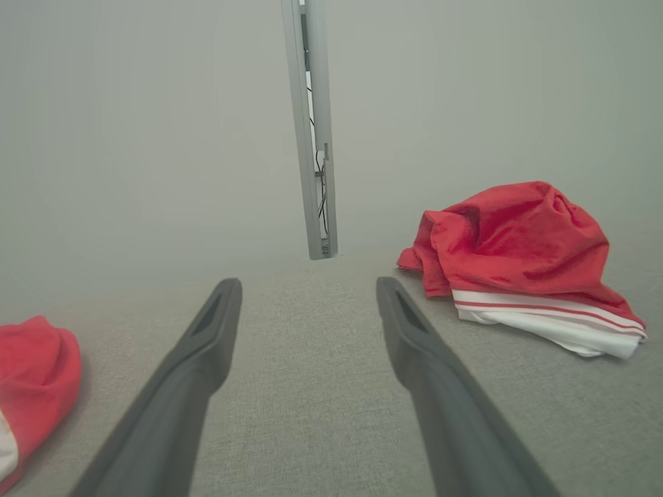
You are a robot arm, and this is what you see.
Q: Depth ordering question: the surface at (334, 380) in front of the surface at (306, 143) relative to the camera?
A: yep
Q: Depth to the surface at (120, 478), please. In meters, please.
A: 0.051
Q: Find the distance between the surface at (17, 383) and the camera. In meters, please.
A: 0.233
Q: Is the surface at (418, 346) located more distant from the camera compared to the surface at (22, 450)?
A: nope
